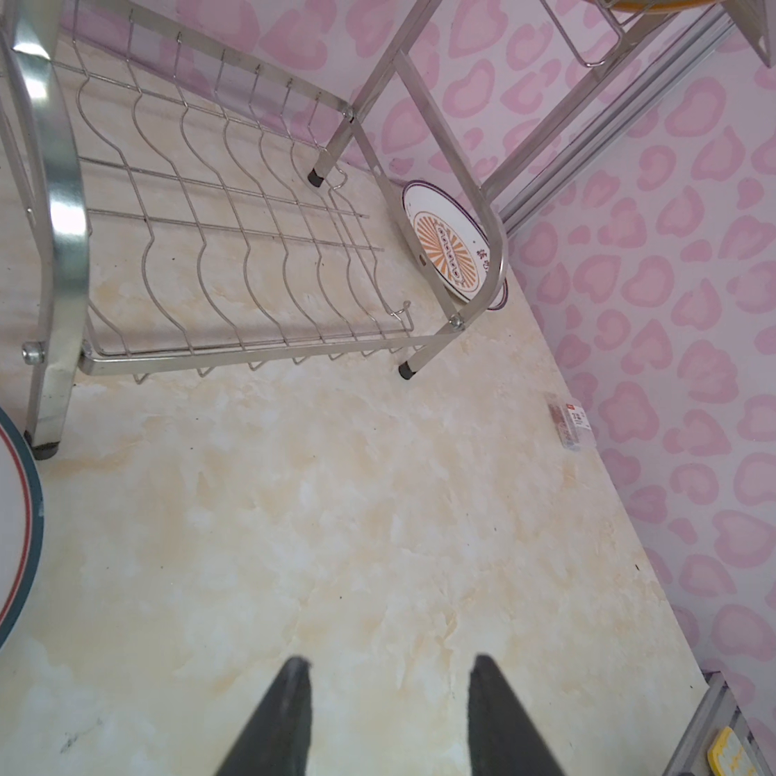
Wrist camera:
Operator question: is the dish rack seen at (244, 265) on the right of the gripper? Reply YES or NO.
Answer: NO
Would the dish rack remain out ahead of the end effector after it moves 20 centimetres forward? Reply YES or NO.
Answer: YES
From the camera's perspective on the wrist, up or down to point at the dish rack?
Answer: up
